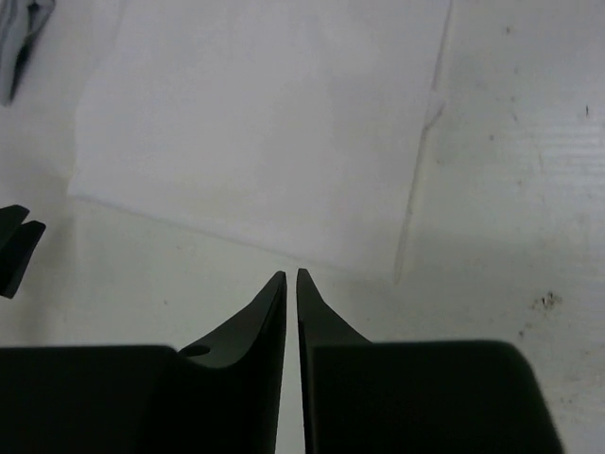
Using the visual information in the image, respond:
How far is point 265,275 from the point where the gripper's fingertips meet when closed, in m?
0.095

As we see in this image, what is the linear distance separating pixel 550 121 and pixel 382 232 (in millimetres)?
89

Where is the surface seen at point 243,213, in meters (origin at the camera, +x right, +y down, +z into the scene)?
(-0.041, -0.012, 0.251)

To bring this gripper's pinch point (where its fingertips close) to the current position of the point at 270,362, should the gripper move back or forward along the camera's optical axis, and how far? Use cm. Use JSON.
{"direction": "back", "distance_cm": 5.0}

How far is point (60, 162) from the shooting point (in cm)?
39.9

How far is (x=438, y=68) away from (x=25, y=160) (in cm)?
49.5

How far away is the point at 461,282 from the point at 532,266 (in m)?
0.030

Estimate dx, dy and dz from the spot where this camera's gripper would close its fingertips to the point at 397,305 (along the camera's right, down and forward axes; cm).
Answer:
(5.3, 2.0, 4.3)

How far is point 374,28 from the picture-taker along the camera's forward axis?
198 millimetres

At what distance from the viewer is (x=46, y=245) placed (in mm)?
421

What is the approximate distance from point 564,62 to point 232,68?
0.193 m

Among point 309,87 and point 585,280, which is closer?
point 585,280

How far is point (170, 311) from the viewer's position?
29.5cm

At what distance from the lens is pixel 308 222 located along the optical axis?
22.2 centimetres

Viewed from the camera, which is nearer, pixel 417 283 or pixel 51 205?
pixel 417 283

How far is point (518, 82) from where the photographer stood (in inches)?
6.33

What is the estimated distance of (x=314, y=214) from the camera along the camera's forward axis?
0.220 meters

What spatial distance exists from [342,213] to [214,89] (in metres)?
0.138

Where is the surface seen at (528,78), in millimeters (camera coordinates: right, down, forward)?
(97, -65, 159)

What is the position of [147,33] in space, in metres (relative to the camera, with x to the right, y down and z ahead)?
(-0.131, -0.165, 0.309)

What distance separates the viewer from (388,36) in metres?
0.193

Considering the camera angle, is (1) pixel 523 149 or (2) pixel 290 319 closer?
(1) pixel 523 149

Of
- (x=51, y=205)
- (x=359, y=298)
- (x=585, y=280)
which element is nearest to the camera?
(x=585, y=280)

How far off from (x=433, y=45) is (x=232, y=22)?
0.146 meters

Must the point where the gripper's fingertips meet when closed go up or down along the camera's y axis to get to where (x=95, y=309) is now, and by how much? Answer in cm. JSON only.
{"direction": "down", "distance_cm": 5.9}

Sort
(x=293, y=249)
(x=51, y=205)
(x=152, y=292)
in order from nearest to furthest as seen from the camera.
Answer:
(x=293, y=249) < (x=152, y=292) < (x=51, y=205)

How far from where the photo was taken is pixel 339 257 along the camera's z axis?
21.1cm
